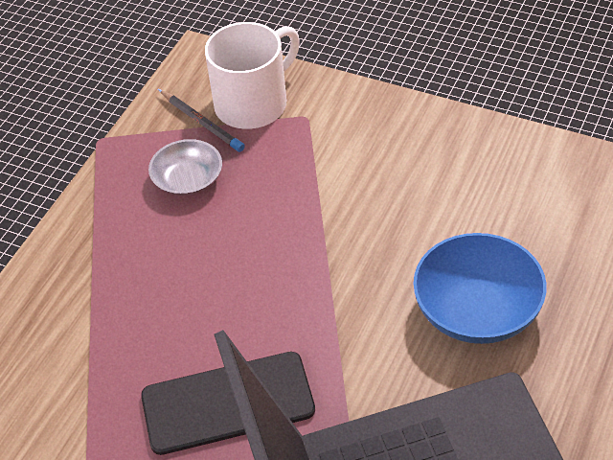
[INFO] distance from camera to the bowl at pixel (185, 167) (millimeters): 1298
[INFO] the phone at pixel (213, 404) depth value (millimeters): 1098
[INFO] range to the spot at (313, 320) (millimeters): 1162
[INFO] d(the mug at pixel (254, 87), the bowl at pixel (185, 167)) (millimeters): 112
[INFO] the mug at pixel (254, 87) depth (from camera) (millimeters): 1290
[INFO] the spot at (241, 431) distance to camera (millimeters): 1079
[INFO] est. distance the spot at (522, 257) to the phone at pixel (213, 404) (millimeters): 325
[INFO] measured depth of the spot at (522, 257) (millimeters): 1159
